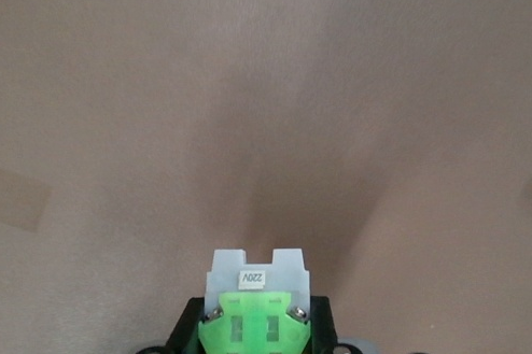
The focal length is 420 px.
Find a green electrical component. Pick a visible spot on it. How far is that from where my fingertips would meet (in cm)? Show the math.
Where the fingertips would meet: pixel (259, 320), depth: about 16.4 cm
Green electrical component: pixel (254, 325), depth: about 14.2 cm
Ahead = object depth - fingertip depth = 14.2 - 16.4 = -2.2 cm
Right of the fingertips: about 0.0 cm
Down from the fingertips: about -0.7 cm
Straight-line distance = sqrt(ahead^2 + right^2 + down^2) = sqrt((-2.2)^2 + 0.0^2 + (-0.7)^2) = 2.3 cm
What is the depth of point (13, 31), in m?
0.18
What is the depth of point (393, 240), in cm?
20.6
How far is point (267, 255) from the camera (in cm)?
20.1
